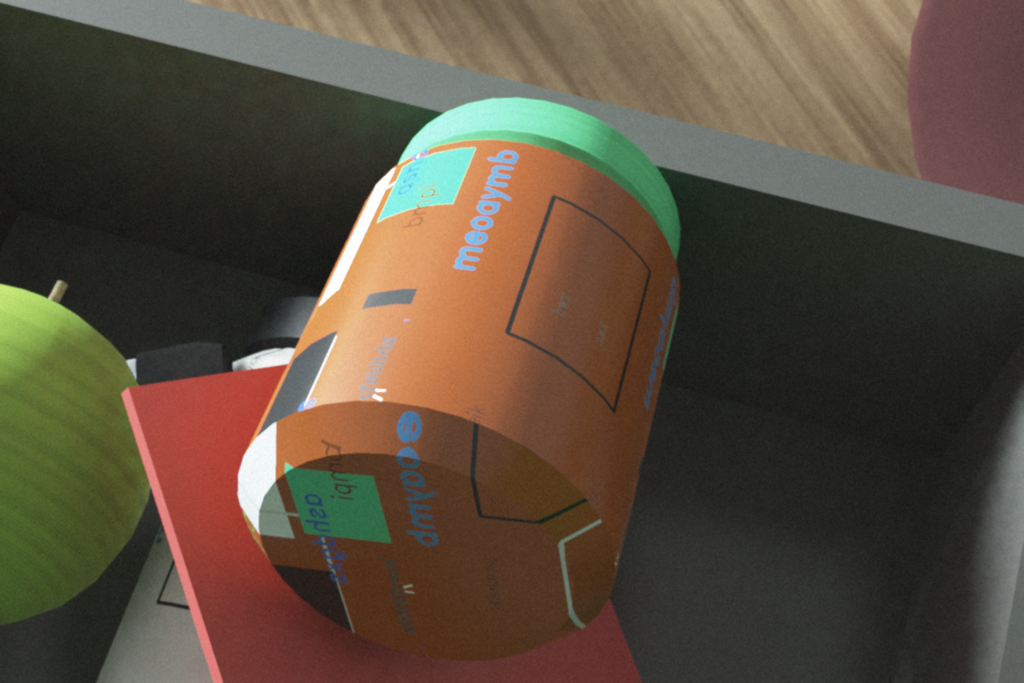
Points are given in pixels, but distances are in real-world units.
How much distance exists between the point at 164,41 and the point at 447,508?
0.142 m

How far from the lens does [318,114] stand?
34.5 centimetres

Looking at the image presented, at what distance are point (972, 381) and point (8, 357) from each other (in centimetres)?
22.1

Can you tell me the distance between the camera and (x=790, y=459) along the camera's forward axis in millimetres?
417

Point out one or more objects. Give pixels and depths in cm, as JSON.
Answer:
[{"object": "jar", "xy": [475, 389], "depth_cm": 25.0}]

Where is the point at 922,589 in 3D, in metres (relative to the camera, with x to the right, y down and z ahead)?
(0.104, 0.063, 0.386)

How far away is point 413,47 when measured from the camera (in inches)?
18.78

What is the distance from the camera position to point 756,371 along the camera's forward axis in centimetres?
40.0

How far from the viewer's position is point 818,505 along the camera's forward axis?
16.18 inches

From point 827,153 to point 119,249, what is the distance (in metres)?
0.213

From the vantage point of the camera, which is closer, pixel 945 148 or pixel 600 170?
pixel 600 170

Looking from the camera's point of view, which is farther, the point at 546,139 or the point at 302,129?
the point at 302,129

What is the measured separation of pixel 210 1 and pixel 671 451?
20.9 cm

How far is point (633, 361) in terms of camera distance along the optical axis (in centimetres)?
27.8

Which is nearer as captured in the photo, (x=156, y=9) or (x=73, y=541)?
(x=73, y=541)

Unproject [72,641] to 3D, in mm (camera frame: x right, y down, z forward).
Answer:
(-116, 79, 402)

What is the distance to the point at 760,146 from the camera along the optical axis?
1.055ft

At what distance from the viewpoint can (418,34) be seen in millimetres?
479
